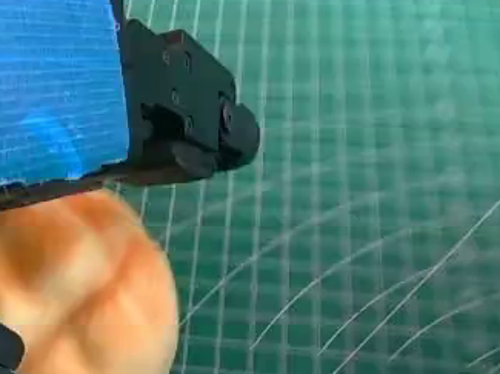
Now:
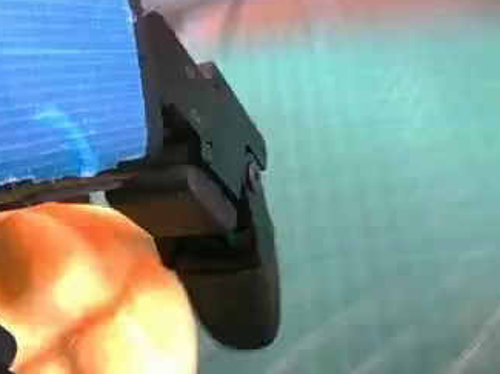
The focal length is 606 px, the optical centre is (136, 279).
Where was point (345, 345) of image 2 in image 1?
[358, 209]
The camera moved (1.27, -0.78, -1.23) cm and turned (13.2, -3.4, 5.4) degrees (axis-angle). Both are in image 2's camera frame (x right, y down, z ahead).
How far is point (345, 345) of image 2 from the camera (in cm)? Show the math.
In image 1: (358, 209)
Lens distortion: small
With the camera's turn undone = (358, 209) rotated by (-13.2, 3.4, -5.4) degrees = (398, 326)
Disparity in x = 398 - 345 = 53 px
Pixels from centre = 398 - 136 = 262 px
Depth = (focal length * move right - pixels from centre * move ahead) / disparity = (606 * 1.27 - 262 * (-1.23)) / 53 = (769.62 - (-322.26)) / 53 = 1091.88 / 53 = 20.6 cm
